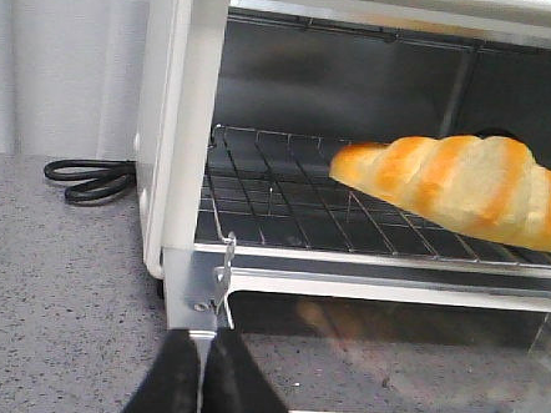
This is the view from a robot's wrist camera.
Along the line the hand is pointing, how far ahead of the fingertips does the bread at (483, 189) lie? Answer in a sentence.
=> Only counting the approach direction, the bread at (483, 189) is forward of the fingertip plane by 21 cm.
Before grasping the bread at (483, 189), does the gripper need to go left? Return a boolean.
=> False
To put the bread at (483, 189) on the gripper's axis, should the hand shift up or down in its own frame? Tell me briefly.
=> It's down in the gripper's frame.
